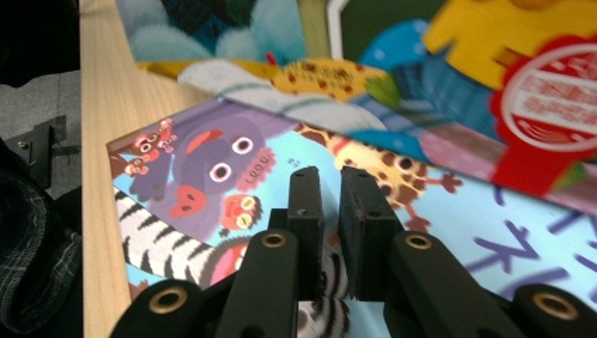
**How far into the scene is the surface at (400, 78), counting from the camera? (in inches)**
Its depth is about 5.8 in.

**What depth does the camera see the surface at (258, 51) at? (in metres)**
Close to 0.179 m.

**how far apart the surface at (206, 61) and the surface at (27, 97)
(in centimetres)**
151.4 cm or so.

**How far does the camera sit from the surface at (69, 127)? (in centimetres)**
Somewhere near 112.9 cm.

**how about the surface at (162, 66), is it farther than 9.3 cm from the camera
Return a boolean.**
true

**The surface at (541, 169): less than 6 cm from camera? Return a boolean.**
false

